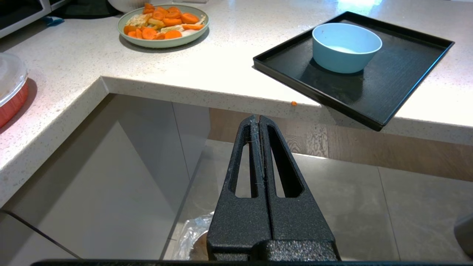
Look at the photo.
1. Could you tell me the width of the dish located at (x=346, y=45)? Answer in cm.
11.3 cm
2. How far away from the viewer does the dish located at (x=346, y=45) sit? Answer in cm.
47.4 cm
